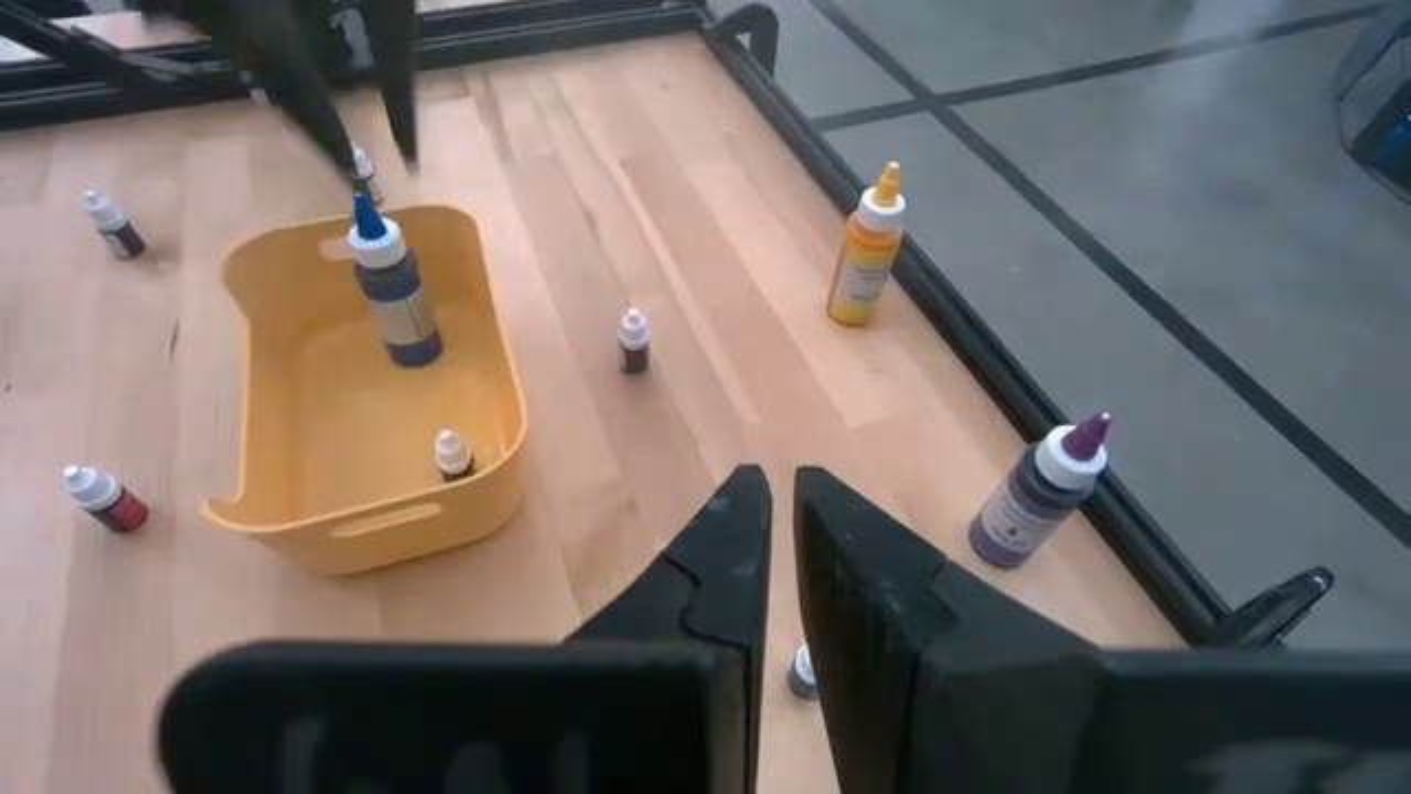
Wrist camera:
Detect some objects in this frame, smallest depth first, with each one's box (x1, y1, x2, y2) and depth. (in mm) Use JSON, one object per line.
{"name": "purple dye bottle", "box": [968, 412, 1111, 567], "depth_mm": 328}
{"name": "small white-capped bottle", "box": [62, 465, 150, 534], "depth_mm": 357}
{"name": "small white-capped bottle", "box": [434, 428, 474, 483], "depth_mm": 375}
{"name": "blue dye bottle", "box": [346, 192, 443, 366], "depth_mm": 396}
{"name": "orange plastic bin", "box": [203, 207, 527, 576], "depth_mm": 401}
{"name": "small white-capped bottle", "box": [617, 309, 650, 375], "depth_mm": 441}
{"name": "yellow dye bottle", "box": [827, 161, 906, 326], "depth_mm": 446}
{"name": "small white-capped bottle", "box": [84, 190, 148, 260], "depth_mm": 490}

